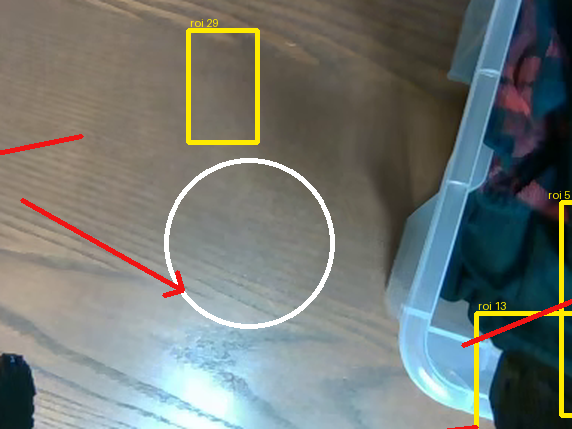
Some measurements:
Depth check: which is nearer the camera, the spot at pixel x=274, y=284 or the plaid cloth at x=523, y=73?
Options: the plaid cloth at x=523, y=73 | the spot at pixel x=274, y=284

the plaid cloth at x=523, y=73

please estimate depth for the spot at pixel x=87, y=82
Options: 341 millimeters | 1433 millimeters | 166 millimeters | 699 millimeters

341 millimeters

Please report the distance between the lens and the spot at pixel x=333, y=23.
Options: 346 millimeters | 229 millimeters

346 millimeters

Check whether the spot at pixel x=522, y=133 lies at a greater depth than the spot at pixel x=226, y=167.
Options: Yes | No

No

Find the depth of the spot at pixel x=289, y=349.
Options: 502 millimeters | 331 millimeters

331 millimeters

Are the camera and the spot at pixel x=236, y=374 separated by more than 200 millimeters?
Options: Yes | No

Yes

